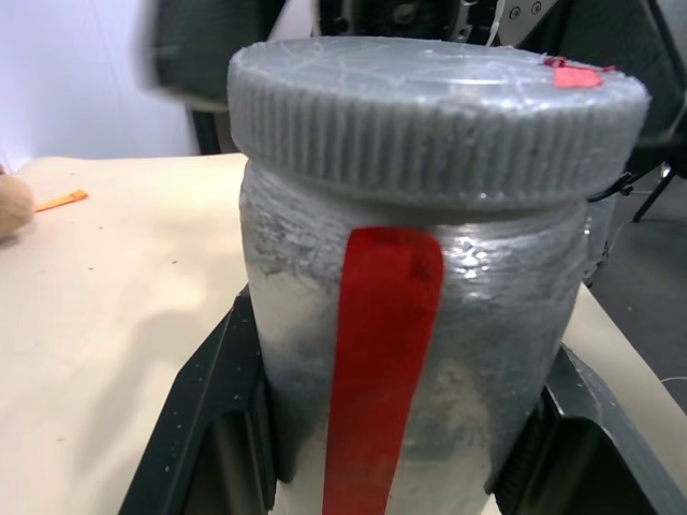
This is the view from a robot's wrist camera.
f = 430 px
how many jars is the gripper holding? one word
One
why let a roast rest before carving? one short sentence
Resting helps the meat hold on to its juices when it's cut.
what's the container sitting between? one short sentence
It's between the two black gripper jaws.
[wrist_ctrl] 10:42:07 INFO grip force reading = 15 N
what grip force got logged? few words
15 N
Looking at this photo, is the surface at column 61, row 477 farther from the camera than the jar near column 506, row 323? Reply YES or NO.
YES
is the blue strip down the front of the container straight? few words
The strip is red, not blue.
